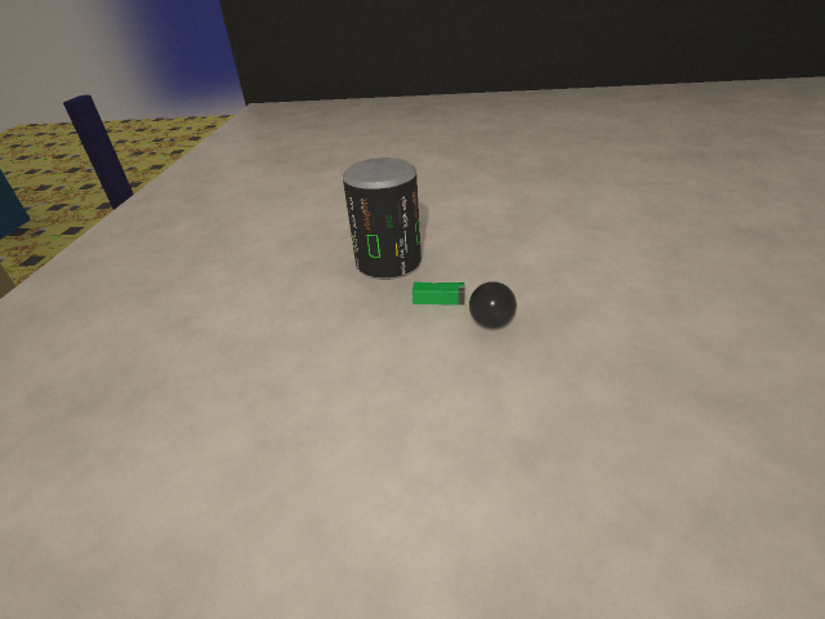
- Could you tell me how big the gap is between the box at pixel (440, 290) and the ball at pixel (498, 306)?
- ~1.7 cm
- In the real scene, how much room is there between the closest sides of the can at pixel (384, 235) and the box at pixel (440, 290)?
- ~3.3 cm
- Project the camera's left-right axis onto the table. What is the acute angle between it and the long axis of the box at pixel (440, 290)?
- ~6°
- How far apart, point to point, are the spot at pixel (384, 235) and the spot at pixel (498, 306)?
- ~14.1 cm
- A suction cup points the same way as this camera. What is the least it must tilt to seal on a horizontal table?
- ~53°
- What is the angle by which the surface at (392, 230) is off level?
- ~90°
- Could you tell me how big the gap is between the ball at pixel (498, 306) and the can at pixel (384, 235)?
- ~9.5 cm
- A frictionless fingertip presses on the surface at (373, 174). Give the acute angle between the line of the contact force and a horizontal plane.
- ~90°
